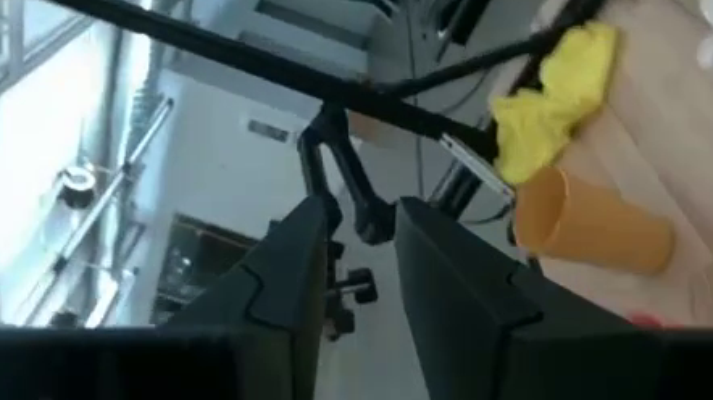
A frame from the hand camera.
Operator: For lining up with the yellow cup, which lateral direction is correct for the gripper?
1) left 2) right
Robot: 2) right
Operator: Gripper should avoid the yellow cup. Up or down in the image?
1) up 2) down
Robot: 1) up
